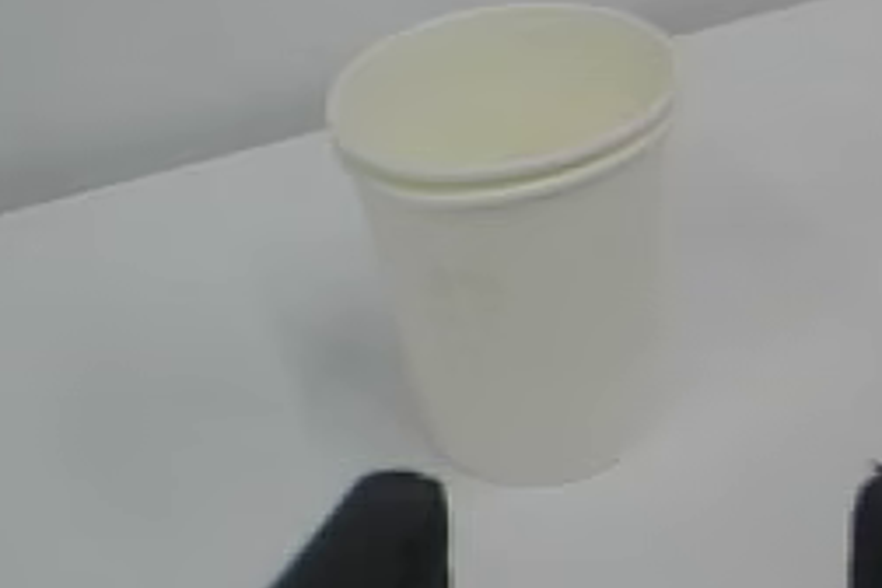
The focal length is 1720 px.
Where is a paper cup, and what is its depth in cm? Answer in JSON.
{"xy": [512, 239], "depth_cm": 33.1}
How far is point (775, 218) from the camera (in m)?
0.455
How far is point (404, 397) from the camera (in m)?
0.402
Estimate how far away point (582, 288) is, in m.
0.344
